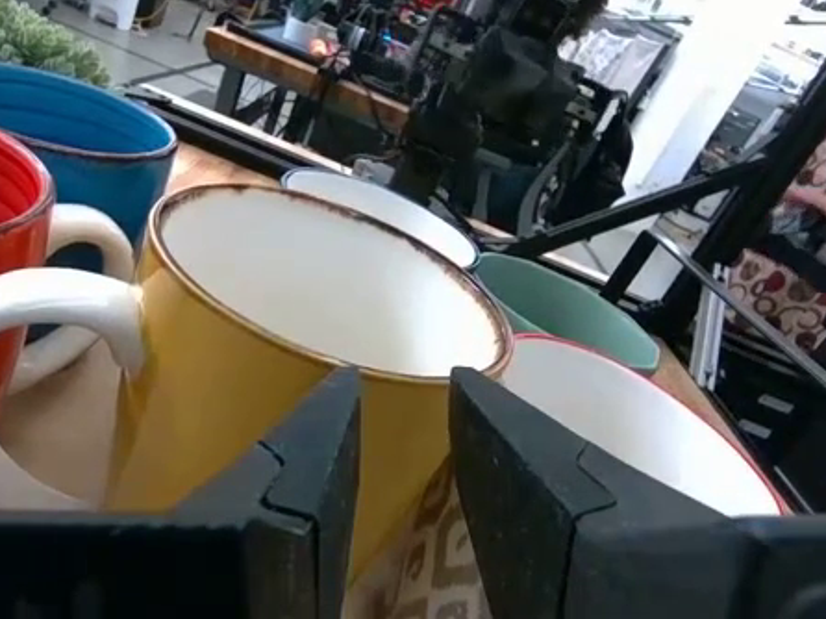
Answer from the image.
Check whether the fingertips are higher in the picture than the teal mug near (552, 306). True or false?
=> False.
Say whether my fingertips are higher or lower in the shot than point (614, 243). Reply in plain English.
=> In the shot, the fingertips appear lower than point (614, 243).
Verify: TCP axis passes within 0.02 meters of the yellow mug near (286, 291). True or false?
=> false
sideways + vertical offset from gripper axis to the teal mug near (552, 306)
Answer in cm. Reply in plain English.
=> The sideways and vertical offset from the gripper's axis to the teal mug near (552, 306) is 8.3 centimeters to the right and 5.0 centimeters down.
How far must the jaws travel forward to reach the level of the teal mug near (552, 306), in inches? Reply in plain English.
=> The axial distance from the jaws to the teal mug near (552, 306) is 6.8 inches.
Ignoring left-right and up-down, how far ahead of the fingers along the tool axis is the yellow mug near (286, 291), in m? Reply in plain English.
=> To be level with the yellow mug near (286, 291), the gripper must still advance 0.063 meters.
